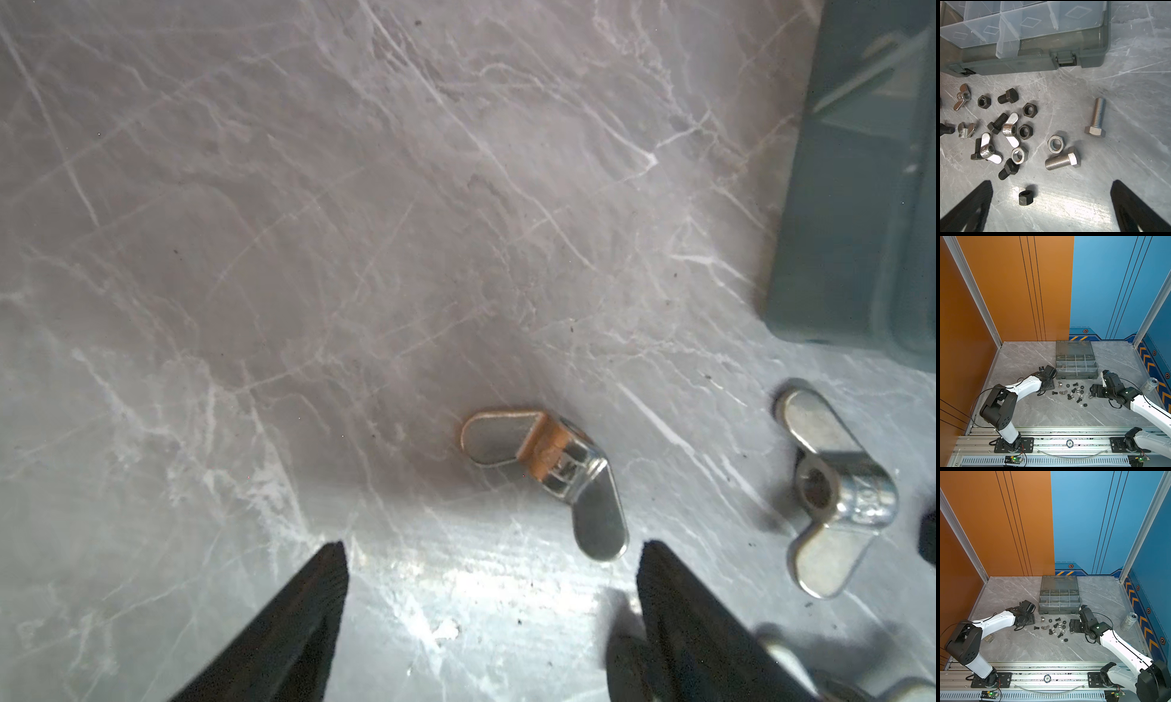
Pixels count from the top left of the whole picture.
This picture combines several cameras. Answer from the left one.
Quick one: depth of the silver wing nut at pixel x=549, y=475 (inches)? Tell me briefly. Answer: It's about 4.4 inches away.
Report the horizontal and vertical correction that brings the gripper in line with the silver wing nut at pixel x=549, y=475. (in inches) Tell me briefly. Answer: 0.7 inches to the right and 0.2 inches up, roughly.
